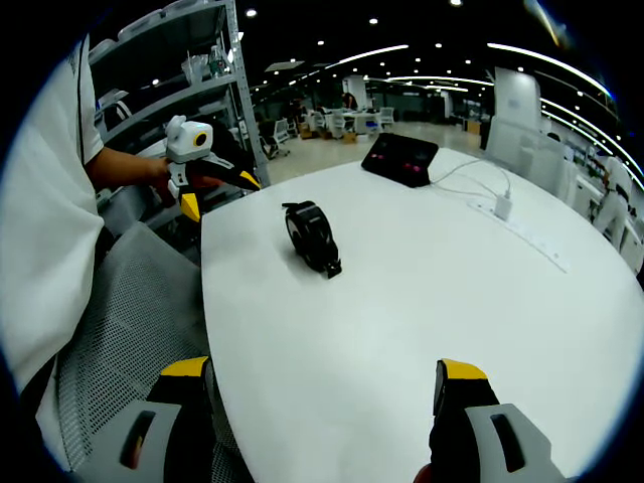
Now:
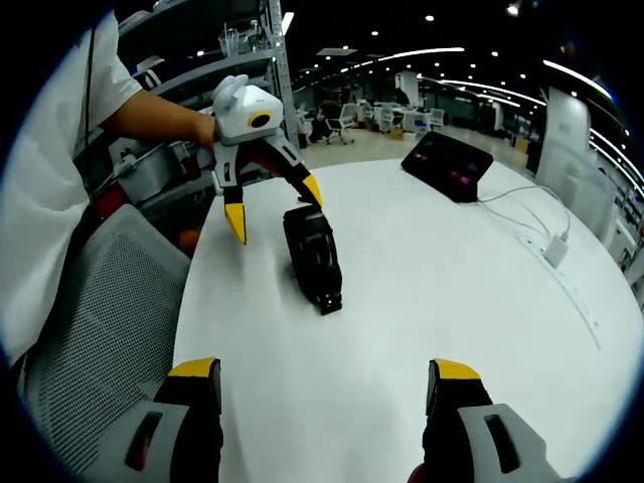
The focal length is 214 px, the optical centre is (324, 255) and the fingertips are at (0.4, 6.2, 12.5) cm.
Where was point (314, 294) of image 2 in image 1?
[320, 264]
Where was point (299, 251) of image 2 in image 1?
[305, 231]
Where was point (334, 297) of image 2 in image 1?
[335, 263]
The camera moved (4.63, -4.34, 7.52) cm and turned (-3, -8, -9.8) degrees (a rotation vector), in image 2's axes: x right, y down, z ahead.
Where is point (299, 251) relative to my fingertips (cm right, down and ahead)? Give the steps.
Same point in image 1: (305, 231)
Lens distortion: small
Corrected for the turn = (305, 231) rotated by (3, 8, 9.8) degrees = (340, 219)
Shift in x = 340 - 299 = 41 px
Pixels from centre = 340 - 324 = 16 px
Depth = (focal length * move right - pixels from centre * move ahead) / shift = (214 * 4.63 - 16 * 7.52) / 41 = (990.82 - 120.32) / 41 = 870.5 / 41 = 21.2 cm
Right of the camera = (x - centre x) * depth / focal length = (299 - 324) * 21.2 / 214 = -2.5 cm
Down from the camera = (y - centre y) * depth / focal length = (251 - 255) * 21.2 / 214 = -0.4 cm
From the fingertips = (right, down, depth) - fingertips = (-2.5, -0.4, 21.2) - (0.4, 6.2, 12.5) = (-2.9, -6.6, 8.7) cm
Would the fingertips close on that exact spot? no
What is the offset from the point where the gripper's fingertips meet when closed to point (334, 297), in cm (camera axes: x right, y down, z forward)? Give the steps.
Same point in image 1: (335, 263)
Lens distortion: small
Corrected for the turn = (335, 263) rotated by (3, 8, 9.8) degrees = (365, 256)
Shift in y = 256 - 297 = -41 px
Pixels from centre = 256 - 255 = 1 px
Depth = (focal length * move down - pixels from centre * move ahead) / shift = (214 * (-4.34) - 1 * 7.52) / (-41) = (-928.76 - 7.52) / (-41) = -936.28 / (-41) = 22.8 cm
Right of the camera = (x - centre x) * depth / focal length = (334 - 324) * 22.8 / 214 = 1.1 cm
Down from the camera = (y - centre y) * depth / focal length = (297 - 255) * 22.8 / 214 = 4.5 cm
From the fingertips = (right, down, depth) - fingertips = (1.1, 4.5, 22.8) - (0.4, 6.2, 12.5) = (0.7, -1.7, 10.3) cm
Would the fingertips close on that exact spot? no
